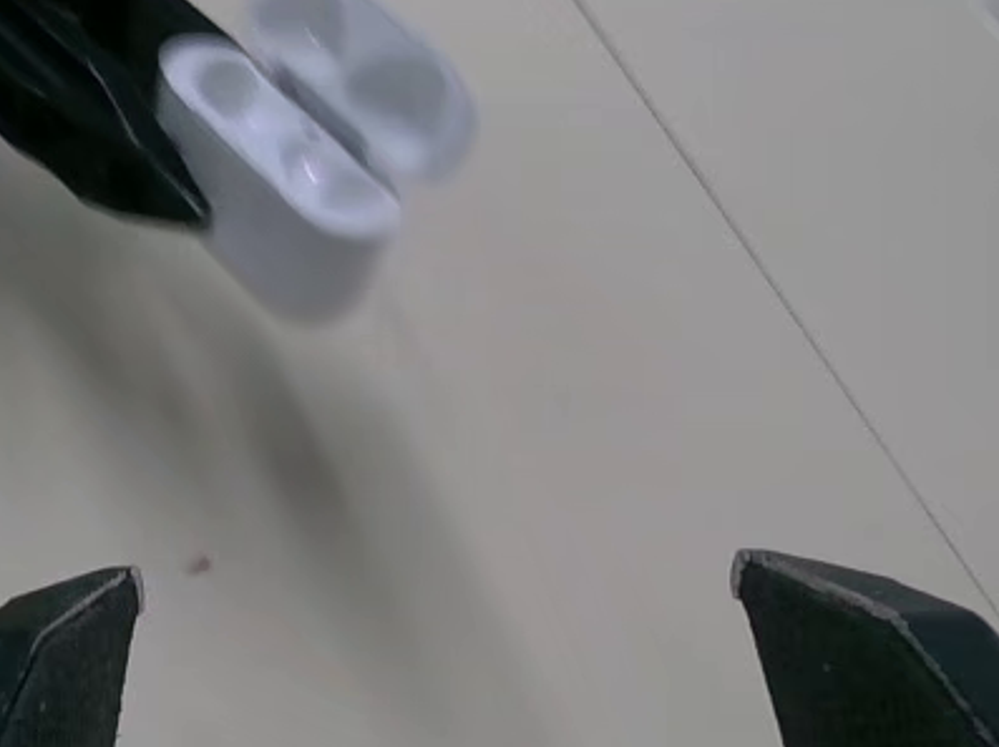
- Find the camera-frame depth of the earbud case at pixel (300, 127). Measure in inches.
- Seen from the camera, the earbud case at pixel (300, 127) lies at a depth of 6.4 in.
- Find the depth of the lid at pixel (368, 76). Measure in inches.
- Seen from the camera, the lid at pixel (368, 76) lies at a depth of 6.6 in.
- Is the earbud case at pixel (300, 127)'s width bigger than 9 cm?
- No
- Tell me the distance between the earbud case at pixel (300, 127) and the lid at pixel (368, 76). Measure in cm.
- The distance of the earbud case at pixel (300, 127) from the lid at pixel (368, 76) is about 1.6 cm.
